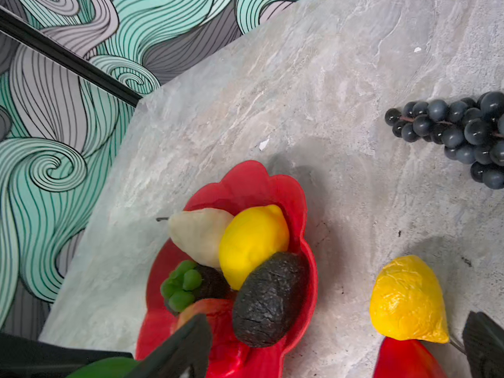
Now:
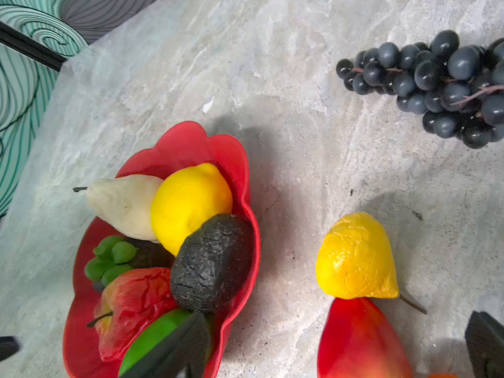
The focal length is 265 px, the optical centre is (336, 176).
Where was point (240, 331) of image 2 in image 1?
[290, 360]
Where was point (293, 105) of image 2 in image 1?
[343, 147]
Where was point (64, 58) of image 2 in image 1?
[140, 95]
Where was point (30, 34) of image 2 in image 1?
[117, 77]
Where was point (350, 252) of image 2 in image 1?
[405, 295]
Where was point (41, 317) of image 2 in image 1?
[109, 325]
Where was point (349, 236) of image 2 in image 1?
[403, 279]
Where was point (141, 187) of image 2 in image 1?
[213, 220]
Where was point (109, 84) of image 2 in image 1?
[177, 120]
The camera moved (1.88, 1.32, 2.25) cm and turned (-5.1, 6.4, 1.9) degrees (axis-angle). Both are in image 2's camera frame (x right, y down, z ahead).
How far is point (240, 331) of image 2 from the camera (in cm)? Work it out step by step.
In image 1: (290, 360)
Lens distortion: small, but non-square pixels can throw off triangulation
Depth by eye ≈ 23.8 cm
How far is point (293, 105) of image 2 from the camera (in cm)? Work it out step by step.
In image 1: (343, 147)
Lens distortion: small
With the camera's turn undone = (343, 147) rotated by (5.1, -6.4, -1.9) degrees = (312, 123)
Parallax in x = 312 - 293 = 19 px
Pixels from centre = 312 - 336 = -24 px
Depth = (focal length · move right - pixels from centre · move ahead) / parallax = (265 · 1.88 - (-24) · 2.25) / 19 = (498.2 - (-54)) / 19 = 552.2 / 19 = 29.1 cm
